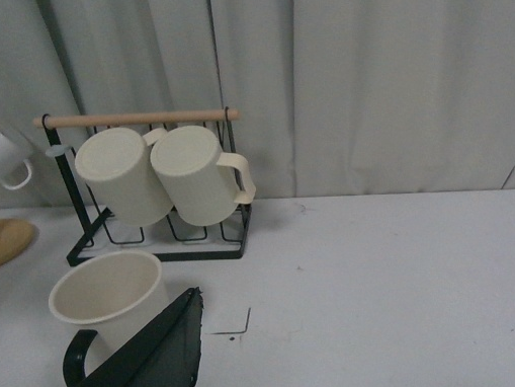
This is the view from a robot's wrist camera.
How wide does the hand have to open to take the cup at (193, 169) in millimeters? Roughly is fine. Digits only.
86
